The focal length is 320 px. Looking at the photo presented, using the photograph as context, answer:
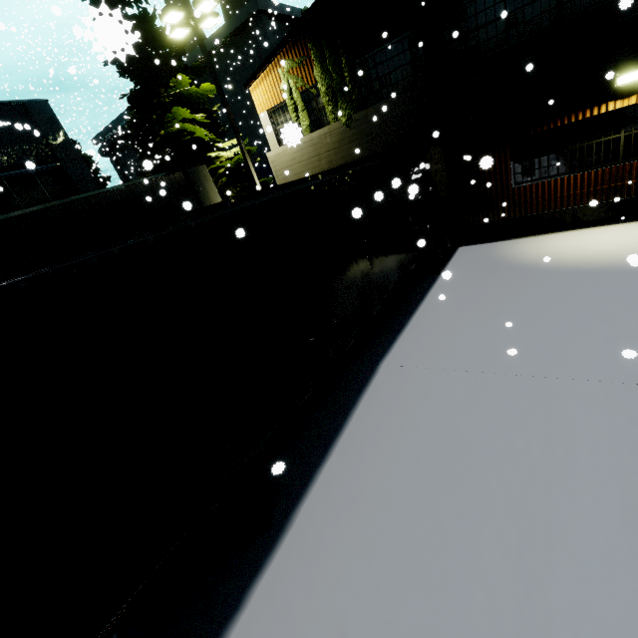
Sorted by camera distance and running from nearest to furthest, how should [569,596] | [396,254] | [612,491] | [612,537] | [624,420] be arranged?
1. [569,596]
2. [612,537]
3. [612,491]
4. [624,420]
5. [396,254]

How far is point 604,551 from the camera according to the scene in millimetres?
3020

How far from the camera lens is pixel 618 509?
3.25 m

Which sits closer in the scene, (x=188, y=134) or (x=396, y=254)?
(x=396, y=254)

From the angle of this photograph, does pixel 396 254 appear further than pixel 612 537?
Yes

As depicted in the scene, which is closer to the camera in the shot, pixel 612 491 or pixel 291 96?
pixel 612 491

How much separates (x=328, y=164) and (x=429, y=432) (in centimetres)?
1199

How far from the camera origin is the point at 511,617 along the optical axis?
2852 millimetres

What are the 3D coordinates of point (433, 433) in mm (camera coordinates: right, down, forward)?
(1702, 1702, 4758)

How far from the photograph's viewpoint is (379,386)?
6047 millimetres

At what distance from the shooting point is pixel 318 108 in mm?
12750

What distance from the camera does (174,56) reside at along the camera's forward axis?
44.5 ft

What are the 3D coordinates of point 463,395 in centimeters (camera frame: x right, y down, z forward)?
(235, 124, 521)

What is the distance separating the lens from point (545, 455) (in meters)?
3.95

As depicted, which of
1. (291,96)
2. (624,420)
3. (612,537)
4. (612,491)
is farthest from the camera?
(291,96)

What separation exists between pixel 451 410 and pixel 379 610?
9.11ft

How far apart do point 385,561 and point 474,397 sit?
2.73 metres

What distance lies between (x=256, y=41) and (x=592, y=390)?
34.6m

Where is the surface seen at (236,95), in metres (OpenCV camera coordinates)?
(-7.88, -21.44, 30.56)

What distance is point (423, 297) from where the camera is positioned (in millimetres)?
9133

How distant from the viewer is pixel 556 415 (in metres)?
4.37

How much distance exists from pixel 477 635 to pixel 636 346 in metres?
4.85

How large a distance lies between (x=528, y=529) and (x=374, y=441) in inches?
83.9
